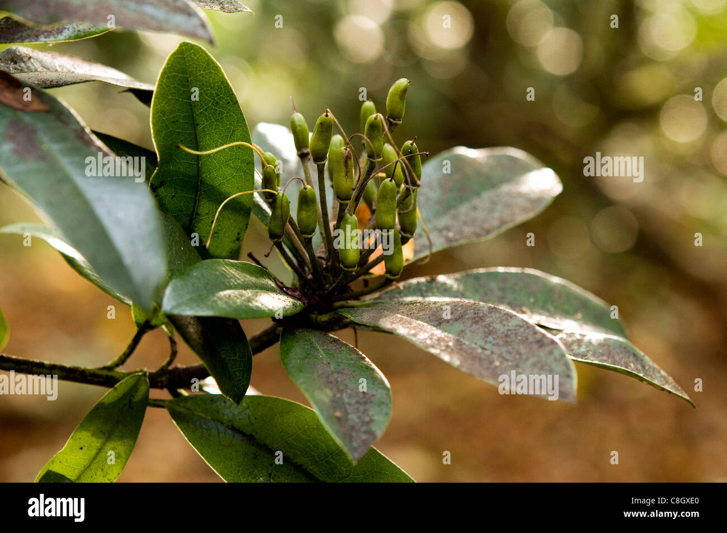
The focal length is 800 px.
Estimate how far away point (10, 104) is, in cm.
21.9
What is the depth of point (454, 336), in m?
0.237
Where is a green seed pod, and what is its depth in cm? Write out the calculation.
Pixel: (349, 243)
Opposite edges: (349, 215), (349, 270)
Apparent span = 270 − 215 = 55 px
Real span ≈ 1.8 cm
Depth = focal length × real span / apparent span = 800 × 1.8 / 55 = 26.2 cm
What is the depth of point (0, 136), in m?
0.211
